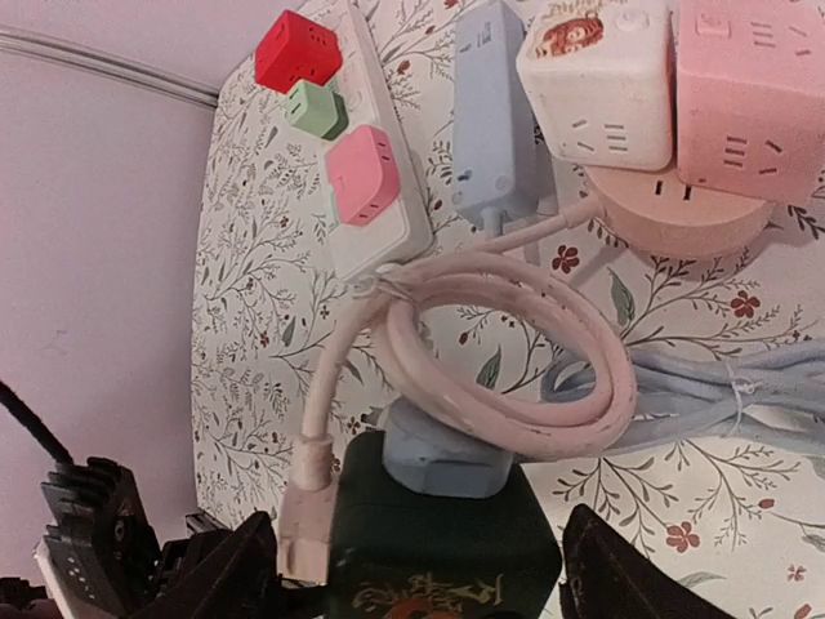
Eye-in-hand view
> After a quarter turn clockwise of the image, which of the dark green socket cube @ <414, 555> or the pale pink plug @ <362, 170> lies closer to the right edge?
the pale pink plug
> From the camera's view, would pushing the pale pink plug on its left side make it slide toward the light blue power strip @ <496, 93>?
yes
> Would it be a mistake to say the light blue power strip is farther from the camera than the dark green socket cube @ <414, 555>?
no
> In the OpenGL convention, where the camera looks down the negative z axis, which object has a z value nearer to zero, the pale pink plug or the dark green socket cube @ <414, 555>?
the dark green socket cube
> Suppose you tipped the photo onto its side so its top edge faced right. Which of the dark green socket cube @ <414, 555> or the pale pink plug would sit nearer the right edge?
the pale pink plug
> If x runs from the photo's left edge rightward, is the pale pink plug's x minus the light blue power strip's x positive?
no
